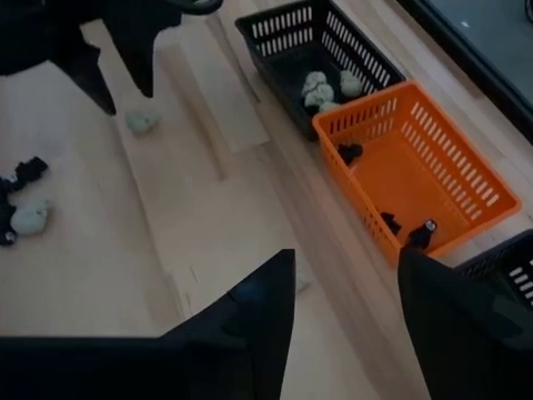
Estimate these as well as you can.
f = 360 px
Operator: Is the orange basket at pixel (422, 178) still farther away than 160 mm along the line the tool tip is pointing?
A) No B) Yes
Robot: B) Yes
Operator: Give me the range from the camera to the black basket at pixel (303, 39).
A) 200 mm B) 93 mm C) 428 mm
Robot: C) 428 mm
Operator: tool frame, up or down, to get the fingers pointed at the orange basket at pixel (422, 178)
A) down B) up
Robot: A) down
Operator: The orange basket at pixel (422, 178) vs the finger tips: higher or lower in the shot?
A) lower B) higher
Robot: B) higher
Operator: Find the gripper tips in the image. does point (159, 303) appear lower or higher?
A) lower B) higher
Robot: A) lower
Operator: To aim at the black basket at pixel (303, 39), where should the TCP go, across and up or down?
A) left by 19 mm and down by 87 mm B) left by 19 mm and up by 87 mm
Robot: B) left by 19 mm and up by 87 mm
